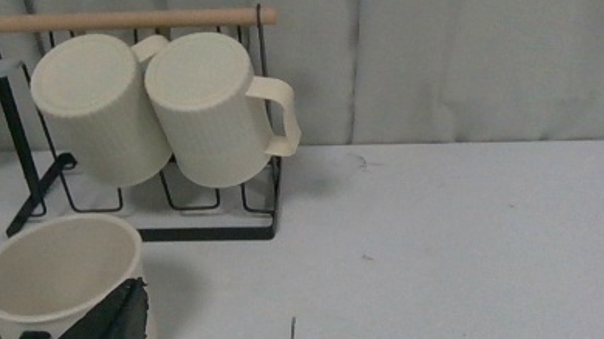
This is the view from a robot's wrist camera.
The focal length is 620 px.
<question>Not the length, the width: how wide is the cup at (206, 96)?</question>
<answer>Probably around 0.088 metres.</answer>
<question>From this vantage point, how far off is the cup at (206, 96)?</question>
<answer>Approximately 0.417 metres.</answer>
